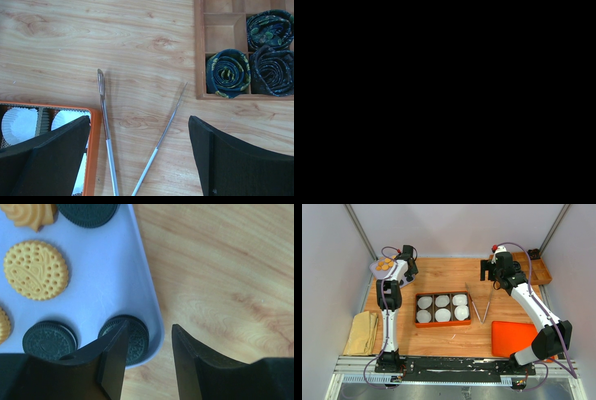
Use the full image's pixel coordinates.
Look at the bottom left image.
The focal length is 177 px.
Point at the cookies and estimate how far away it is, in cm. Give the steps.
Position in the image: (36, 269)
Edge pixels: (26, 241), (45, 300)
Size in pixels = √((45 − 26)² + (300 − 241)²) = 62 px
Physical size ≈ 4.7 cm
Depth = focal length × physical size ÷ size in pixels = 177 × 4.7 ÷ 62 = 13.4 cm
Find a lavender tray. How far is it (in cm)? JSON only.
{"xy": [108, 286], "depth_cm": 15.4}
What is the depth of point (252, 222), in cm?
14.7
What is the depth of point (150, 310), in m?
0.161
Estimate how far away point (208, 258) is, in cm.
15.4
